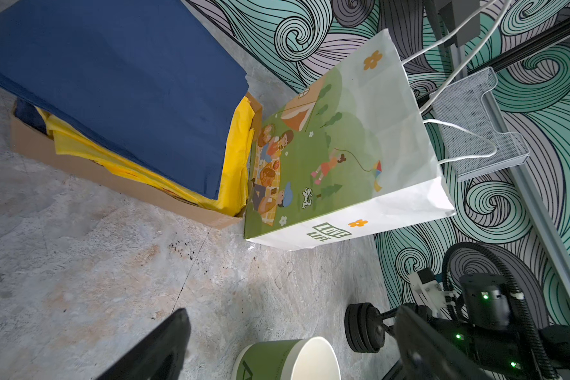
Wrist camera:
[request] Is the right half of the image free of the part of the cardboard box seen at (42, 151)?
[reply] yes
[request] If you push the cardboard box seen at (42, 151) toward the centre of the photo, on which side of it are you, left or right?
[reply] left
